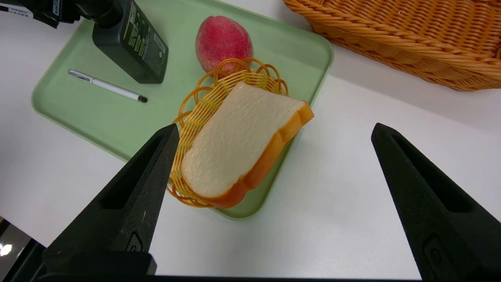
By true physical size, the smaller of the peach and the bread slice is the peach.
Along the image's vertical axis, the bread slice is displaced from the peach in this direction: down.
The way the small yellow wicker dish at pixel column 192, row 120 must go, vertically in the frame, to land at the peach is up.
